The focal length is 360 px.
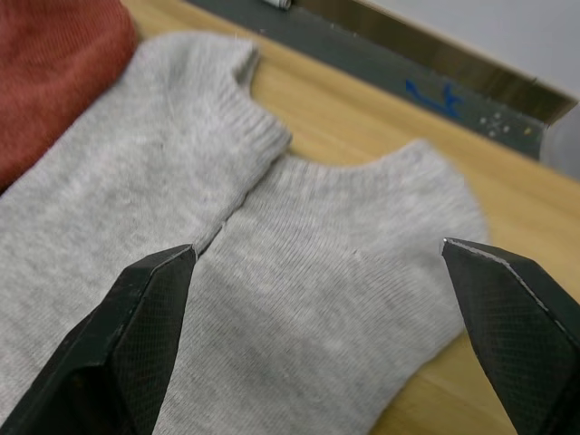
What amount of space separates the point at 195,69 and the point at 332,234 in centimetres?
9.3

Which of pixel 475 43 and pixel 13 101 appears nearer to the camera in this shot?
pixel 13 101

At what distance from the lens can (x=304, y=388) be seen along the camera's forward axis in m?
0.106

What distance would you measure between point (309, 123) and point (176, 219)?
64 mm

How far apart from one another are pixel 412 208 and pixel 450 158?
28mm

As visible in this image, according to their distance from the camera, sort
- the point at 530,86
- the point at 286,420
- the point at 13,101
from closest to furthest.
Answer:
the point at 286,420, the point at 13,101, the point at 530,86

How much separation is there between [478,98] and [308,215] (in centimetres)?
96.9

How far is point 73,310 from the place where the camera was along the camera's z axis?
0.375 ft

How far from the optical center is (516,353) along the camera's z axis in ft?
0.234

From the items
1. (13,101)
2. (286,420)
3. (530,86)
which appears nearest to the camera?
(286,420)

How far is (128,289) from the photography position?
0.070m

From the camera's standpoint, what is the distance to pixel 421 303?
11.4cm

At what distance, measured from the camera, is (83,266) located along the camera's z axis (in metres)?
0.119

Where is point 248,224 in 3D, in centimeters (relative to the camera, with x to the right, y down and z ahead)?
(-1.4, 0.4, 12.5)

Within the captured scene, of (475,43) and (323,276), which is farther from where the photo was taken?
(475,43)

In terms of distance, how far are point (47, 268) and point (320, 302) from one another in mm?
93

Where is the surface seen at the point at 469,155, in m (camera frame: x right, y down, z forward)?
(0.070, -0.023, 0.136)

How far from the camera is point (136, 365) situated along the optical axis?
0.064 metres

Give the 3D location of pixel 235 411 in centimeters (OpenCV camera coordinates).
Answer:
(-1.6, 5.9, 10.4)

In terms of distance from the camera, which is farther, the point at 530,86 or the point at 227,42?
the point at 530,86

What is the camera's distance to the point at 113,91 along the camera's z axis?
148 millimetres

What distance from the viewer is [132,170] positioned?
133 mm

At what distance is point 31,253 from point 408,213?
13.3cm
